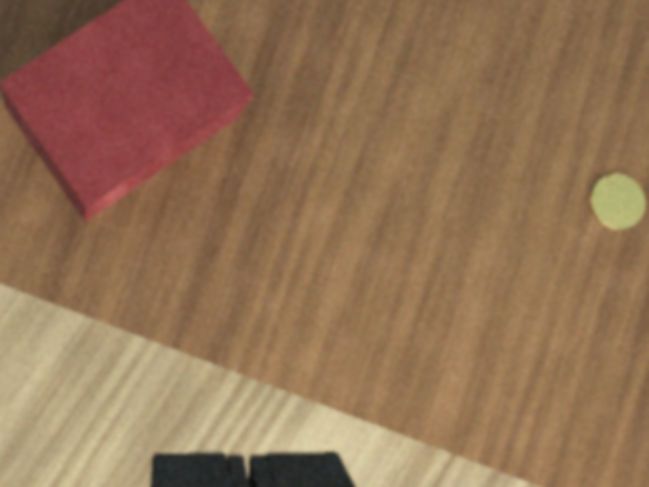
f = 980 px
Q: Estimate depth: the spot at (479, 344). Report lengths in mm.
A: 394 mm
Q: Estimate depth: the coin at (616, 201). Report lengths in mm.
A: 413 mm
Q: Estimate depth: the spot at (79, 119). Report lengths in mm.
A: 330 mm
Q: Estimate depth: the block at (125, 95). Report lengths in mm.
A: 335 mm
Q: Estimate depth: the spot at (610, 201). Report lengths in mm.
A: 412 mm
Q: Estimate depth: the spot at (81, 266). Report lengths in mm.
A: 359 mm
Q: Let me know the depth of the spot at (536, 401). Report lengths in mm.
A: 397 mm
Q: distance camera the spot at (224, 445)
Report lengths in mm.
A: 366 mm
